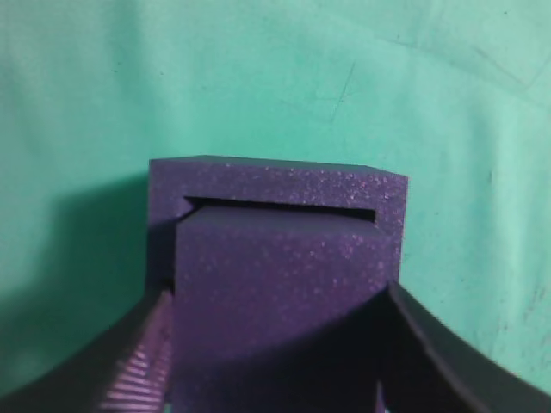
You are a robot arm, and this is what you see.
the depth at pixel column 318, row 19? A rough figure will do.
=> Around 21 centimeters.
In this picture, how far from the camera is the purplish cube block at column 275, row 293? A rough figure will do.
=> It's about 10 centimeters away.
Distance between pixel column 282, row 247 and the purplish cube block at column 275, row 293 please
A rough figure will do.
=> approx 1 centimeter
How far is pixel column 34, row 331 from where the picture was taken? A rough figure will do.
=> 23 centimeters from the camera.
